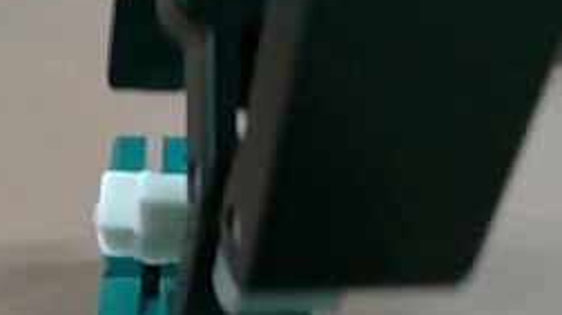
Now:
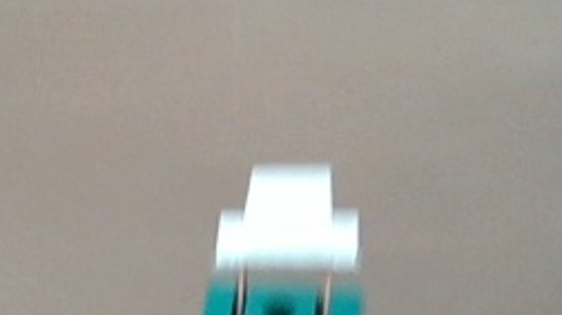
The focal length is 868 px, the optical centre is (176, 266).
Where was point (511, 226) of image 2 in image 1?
hidden
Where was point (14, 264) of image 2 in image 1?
out of view
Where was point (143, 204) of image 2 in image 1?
[10, 152]
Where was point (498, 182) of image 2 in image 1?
hidden
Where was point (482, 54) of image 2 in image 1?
hidden
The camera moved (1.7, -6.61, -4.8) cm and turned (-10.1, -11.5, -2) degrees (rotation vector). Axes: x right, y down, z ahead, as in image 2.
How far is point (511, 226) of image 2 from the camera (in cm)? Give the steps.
In image 1: hidden, so can't triangulate
Depth by eye: about 30.1 cm
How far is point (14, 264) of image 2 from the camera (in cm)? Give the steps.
In image 1: out of view, so can't triangulate
Depth by eye: about 31.8 cm
